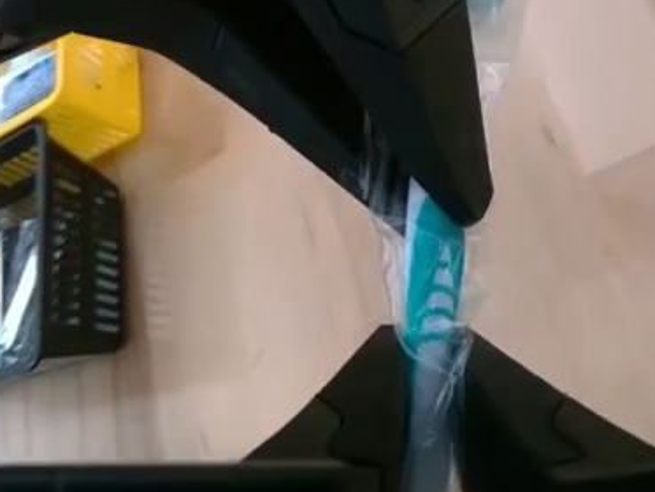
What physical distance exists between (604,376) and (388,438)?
126 mm

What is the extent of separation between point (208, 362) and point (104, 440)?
0.070 metres

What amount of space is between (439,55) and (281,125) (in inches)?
1.18

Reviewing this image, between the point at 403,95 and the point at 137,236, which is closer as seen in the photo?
the point at 403,95

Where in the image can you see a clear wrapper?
(432, 280)

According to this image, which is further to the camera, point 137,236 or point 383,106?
point 137,236

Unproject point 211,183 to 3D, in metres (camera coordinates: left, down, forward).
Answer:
(0.054, -0.029, 0.273)

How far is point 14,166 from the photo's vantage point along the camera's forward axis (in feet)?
0.948

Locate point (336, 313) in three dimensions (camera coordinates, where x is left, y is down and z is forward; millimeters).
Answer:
(-4, 26, 221)

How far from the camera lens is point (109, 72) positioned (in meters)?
0.293

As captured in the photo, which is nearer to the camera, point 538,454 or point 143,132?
point 538,454

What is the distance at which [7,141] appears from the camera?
272mm

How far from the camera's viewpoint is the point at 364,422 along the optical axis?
68mm

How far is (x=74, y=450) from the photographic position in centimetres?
28.1

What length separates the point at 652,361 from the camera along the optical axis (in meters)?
0.160

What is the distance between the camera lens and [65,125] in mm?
273

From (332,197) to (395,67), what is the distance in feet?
0.490

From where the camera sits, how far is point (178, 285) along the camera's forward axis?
0.883ft
